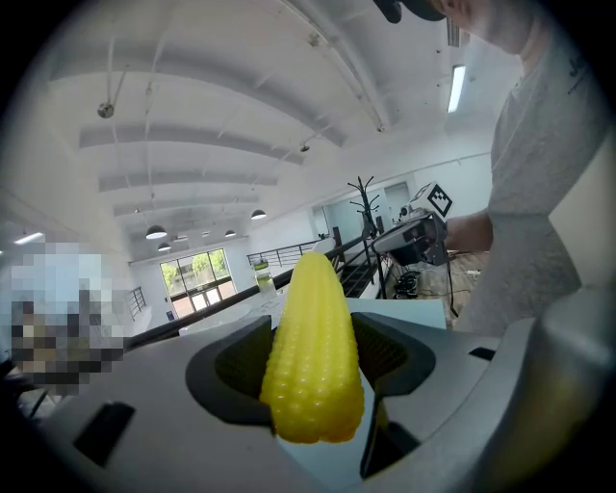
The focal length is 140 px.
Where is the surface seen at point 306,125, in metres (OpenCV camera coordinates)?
(-0.057, -2.461, 2.484)

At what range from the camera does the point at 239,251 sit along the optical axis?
21.953 ft

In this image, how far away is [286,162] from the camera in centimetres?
410.5

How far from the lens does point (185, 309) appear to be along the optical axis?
524.6 cm

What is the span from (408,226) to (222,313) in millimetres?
670

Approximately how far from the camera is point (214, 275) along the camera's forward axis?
621.2 cm

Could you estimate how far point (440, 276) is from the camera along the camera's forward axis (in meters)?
2.055

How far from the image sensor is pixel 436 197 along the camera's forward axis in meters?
0.224

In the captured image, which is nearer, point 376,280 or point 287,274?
point 287,274

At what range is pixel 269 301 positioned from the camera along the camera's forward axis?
56.3cm

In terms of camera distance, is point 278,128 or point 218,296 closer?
point 278,128

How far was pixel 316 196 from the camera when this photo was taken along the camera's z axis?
4.670 m

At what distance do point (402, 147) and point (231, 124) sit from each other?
13.035ft

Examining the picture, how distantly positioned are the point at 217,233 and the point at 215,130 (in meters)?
4.737

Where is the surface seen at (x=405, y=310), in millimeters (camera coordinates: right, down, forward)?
(486, 328, 623)

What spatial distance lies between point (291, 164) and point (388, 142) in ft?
9.556

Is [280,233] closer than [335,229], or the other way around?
[335,229]

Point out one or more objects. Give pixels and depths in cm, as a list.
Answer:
- corn cob (312,346): 6.8 cm
